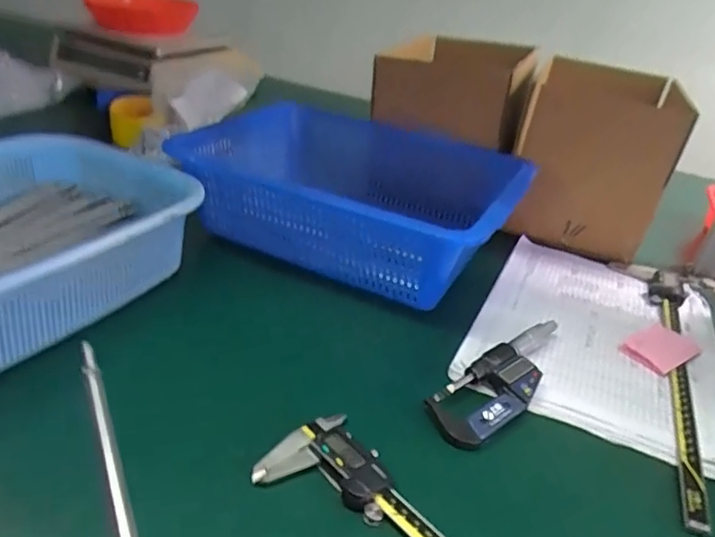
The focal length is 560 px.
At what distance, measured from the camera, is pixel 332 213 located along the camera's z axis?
52.2 centimetres

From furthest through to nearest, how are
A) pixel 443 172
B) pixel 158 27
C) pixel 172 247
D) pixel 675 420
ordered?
pixel 158 27 → pixel 443 172 → pixel 172 247 → pixel 675 420

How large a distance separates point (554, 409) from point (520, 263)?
0.790 ft

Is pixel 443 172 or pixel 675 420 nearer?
pixel 675 420

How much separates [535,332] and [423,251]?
0.13 m

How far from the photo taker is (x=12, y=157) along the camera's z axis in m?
0.54

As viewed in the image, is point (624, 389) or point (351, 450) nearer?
point (351, 450)

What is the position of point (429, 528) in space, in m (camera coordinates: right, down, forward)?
(0.044, 0.159, 0.346)

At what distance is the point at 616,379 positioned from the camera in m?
0.50

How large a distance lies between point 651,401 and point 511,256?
9.64 inches

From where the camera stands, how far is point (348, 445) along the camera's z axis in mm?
387

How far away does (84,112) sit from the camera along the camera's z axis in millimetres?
800

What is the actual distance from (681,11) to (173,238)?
0.84m

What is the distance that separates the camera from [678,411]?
46.4cm

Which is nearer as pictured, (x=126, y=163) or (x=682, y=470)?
(x=682, y=470)

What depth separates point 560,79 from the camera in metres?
0.72

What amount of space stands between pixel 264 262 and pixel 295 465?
0.26 meters

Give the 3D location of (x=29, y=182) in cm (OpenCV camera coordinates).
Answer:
(-31.5, -8.2, 53.9)

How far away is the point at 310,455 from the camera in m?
0.38

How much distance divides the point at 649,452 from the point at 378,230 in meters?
0.28

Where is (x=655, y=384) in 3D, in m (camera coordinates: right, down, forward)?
(0.262, 0.102, 0.494)

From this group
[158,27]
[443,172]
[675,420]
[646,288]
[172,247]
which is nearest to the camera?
[675,420]

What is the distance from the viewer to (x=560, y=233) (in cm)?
69.4
